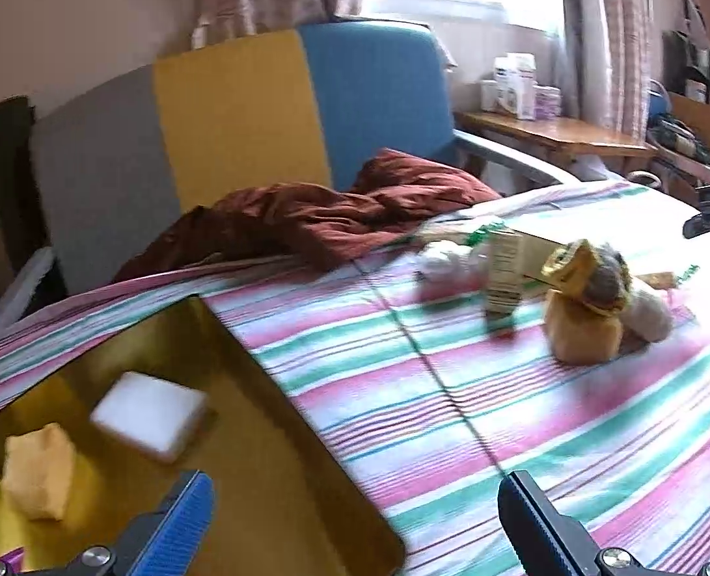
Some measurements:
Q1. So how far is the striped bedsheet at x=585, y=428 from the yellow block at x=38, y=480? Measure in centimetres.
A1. 39.6 cm

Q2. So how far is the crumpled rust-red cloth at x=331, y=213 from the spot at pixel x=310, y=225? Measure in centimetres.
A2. 3.5 cm

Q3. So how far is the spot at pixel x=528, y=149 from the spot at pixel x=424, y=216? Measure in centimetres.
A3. 79.4 cm

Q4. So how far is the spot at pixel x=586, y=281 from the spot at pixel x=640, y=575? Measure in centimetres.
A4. 26.1 cm

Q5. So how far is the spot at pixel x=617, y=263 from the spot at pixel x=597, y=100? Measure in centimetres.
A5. 151.3 cm

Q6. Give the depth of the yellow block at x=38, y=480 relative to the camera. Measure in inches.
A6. 7.8 in

